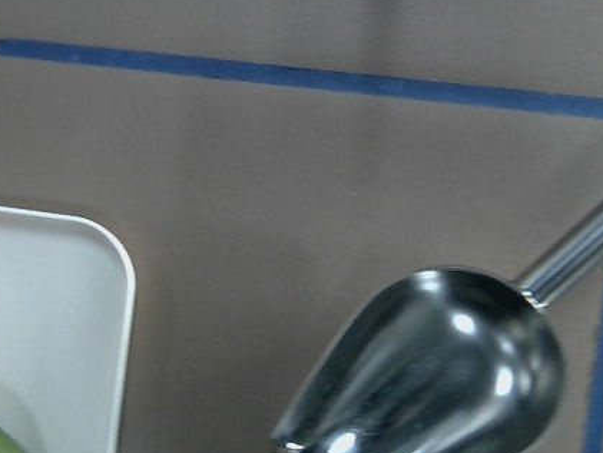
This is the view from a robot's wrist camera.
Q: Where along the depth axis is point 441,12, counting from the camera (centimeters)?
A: Depth: 34.2 cm.
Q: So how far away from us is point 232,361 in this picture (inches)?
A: Looks like 13.6 in.
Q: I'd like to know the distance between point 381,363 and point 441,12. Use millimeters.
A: About 177 mm.
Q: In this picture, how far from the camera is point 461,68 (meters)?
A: Depth: 0.341 m.
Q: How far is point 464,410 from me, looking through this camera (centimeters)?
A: Somewhere near 31.1 cm.
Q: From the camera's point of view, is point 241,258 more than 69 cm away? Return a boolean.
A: false
